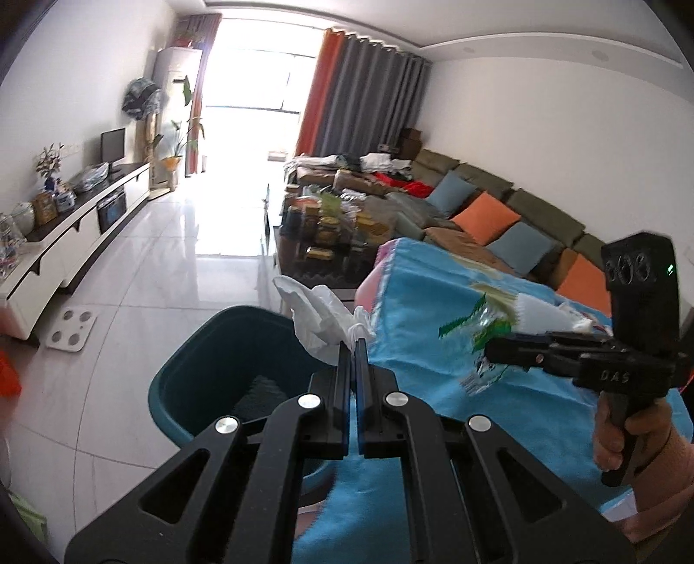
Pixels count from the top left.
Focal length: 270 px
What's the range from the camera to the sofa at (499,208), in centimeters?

About 168.0 cm

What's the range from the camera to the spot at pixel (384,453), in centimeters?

About 6.4 cm

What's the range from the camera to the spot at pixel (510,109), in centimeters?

About 179.1 cm

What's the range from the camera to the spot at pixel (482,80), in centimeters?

About 202.8 cm

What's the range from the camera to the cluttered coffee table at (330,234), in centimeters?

About 107.1 cm

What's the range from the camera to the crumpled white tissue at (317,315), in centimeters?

About 12.3 cm

